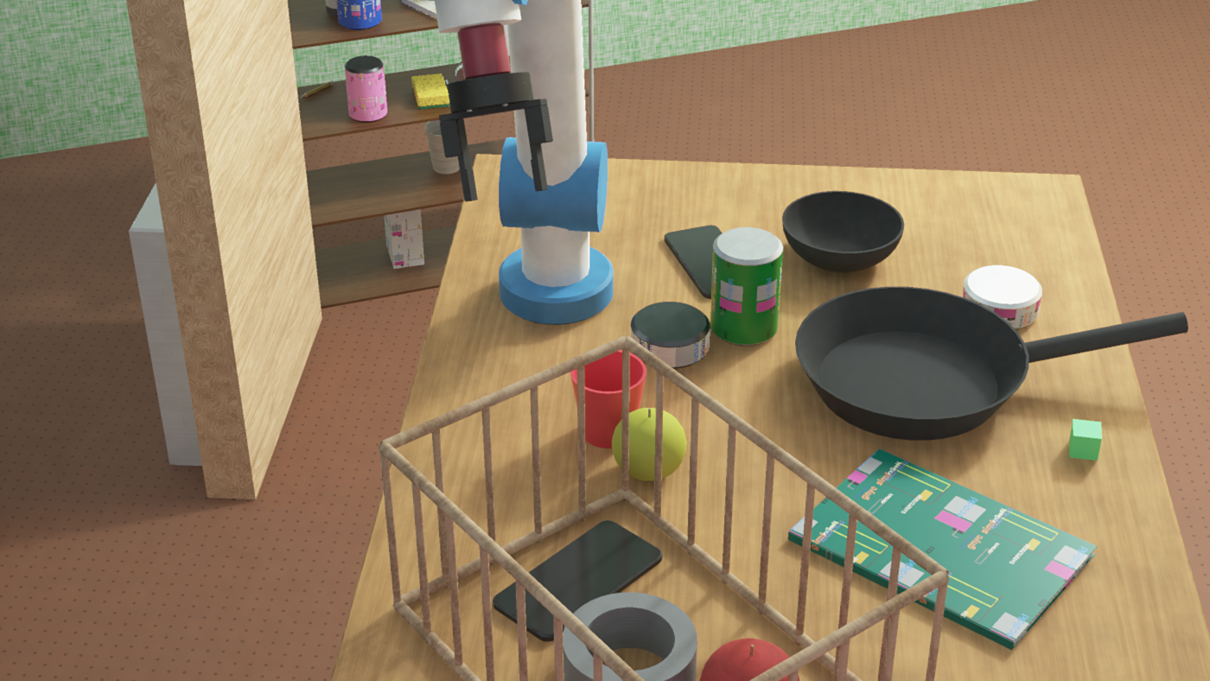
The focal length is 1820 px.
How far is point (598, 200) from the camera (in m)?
1.93
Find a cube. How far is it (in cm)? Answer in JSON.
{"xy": [1085, 440], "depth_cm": 179.2}
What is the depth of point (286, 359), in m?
3.36
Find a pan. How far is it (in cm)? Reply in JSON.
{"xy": [932, 358], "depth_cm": 194.1}
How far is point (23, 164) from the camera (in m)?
4.17
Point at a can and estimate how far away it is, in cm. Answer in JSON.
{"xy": [746, 286], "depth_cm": 192.0}
